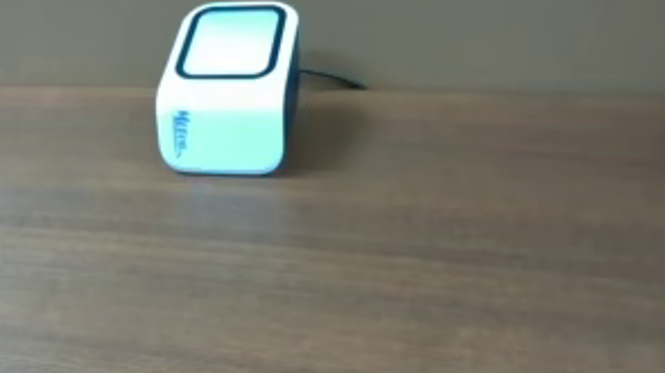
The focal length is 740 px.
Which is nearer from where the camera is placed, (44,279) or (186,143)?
(44,279)

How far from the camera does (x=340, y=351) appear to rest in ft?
1.190

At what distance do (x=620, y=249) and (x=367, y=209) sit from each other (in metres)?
0.145

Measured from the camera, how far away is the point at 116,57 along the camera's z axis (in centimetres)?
65.9

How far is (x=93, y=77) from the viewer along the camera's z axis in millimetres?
674

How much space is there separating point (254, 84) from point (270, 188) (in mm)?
72

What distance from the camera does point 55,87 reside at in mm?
682

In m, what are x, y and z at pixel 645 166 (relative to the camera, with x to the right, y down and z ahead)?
(0.202, -0.014, 0.511)

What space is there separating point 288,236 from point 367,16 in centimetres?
23.7

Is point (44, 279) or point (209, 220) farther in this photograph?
point (209, 220)

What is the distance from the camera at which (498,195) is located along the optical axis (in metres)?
0.485

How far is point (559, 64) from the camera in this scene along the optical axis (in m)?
0.609

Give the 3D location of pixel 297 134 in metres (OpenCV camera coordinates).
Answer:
(-0.029, -0.040, 0.571)

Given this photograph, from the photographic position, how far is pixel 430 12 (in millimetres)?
600

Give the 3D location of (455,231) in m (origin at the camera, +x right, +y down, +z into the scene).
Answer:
(0.071, 0.027, 0.450)

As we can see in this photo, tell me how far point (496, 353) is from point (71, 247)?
0.257 meters

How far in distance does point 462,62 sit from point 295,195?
0.690 feet

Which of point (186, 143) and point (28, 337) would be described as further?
point (186, 143)

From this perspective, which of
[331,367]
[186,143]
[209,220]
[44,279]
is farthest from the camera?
[186,143]

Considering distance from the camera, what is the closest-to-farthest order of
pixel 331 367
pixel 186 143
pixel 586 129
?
pixel 331 367, pixel 186 143, pixel 586 129

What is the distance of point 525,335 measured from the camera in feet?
1.214

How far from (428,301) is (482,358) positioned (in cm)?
4.7

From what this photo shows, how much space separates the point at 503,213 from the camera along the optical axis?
1.530 ft
